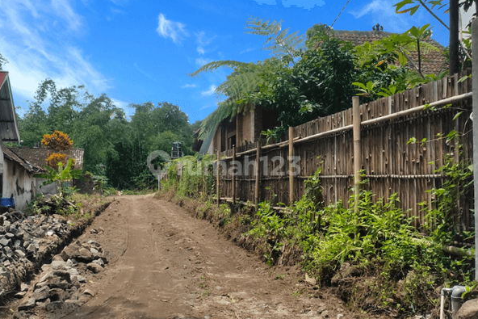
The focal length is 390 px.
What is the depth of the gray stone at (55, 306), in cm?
499.6
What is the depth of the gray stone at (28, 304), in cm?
497.3
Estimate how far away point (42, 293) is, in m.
5.254
